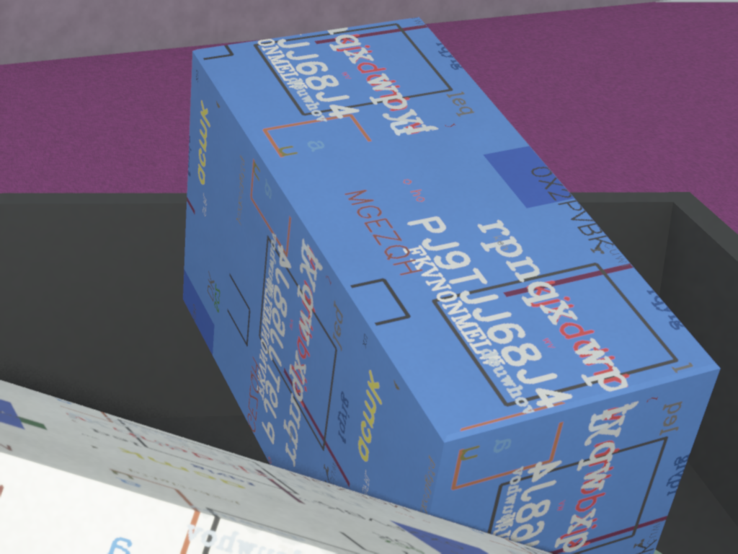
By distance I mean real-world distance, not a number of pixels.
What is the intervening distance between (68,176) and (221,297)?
9.391 ft

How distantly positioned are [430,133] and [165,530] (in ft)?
0.604

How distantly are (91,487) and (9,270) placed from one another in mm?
312

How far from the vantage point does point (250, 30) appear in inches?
170.32

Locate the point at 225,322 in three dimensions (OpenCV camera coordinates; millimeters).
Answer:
(-34, 11, 358)

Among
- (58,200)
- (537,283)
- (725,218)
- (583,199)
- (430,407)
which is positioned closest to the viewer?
(430,407)

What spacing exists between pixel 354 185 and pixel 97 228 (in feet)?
0.535

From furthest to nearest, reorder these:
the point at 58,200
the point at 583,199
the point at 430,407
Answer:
1. the point at 583,199
2. the point at 58,200
3. the point at 430,407

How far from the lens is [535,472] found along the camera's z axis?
27.4 cm

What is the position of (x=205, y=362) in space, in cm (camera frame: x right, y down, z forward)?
(-5.1, 2.7, 47.4)

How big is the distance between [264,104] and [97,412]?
11.8 cm

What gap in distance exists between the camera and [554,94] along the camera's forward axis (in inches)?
157.55

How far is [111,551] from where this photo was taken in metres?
0.150

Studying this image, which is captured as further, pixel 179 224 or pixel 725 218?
pixel 725 218

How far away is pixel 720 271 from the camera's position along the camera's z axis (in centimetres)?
44.9

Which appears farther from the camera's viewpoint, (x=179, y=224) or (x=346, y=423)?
(x=179, y=224)

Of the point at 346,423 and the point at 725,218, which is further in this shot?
the point at 725,218

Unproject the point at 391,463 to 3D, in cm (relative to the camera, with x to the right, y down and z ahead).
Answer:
(0.4, 3.4, 28.0)

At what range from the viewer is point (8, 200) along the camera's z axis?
445 mm

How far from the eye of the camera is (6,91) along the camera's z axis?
3.696 meters

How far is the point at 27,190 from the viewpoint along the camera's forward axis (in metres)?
3.055

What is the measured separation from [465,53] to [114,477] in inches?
168.26

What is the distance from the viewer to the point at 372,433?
28.5 centimetres
